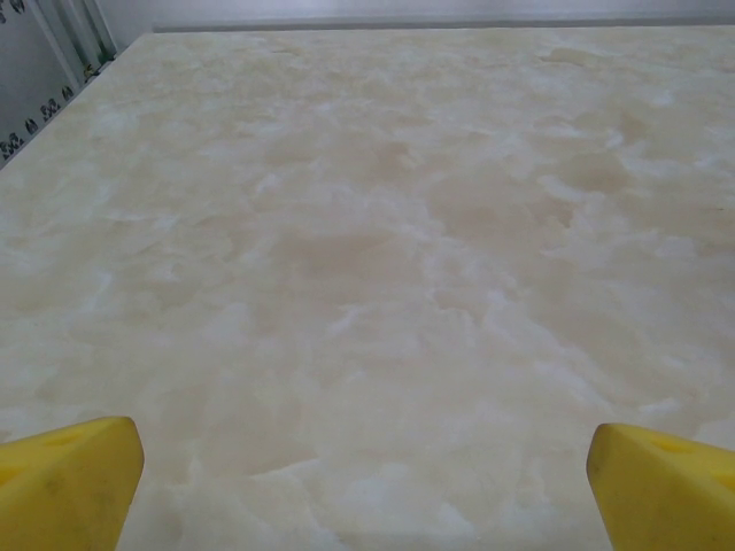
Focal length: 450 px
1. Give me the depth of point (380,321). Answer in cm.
18.7
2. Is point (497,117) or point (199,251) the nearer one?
point (199,251)
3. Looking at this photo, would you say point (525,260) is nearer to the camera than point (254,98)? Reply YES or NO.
YES
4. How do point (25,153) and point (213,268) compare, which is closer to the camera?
point (213,268)
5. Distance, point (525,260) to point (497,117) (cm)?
12.3
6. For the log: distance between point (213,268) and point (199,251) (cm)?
1.4
